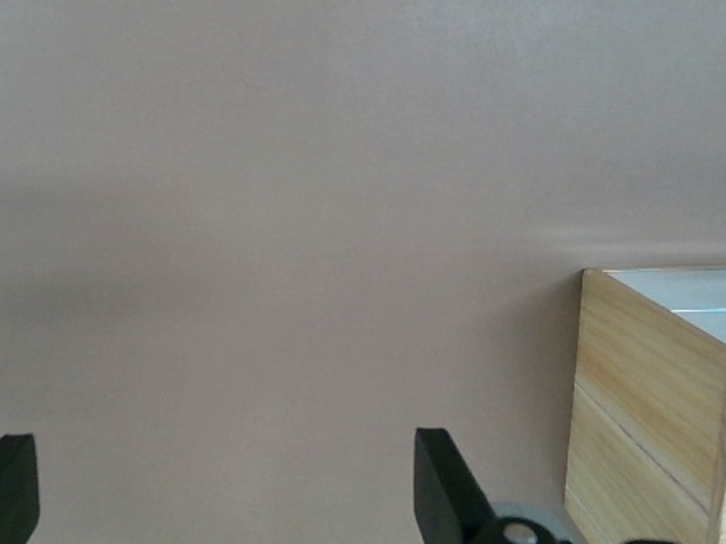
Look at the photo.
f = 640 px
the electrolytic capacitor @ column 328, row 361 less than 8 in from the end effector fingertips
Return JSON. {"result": null}
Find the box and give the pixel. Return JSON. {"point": [677, 417]}
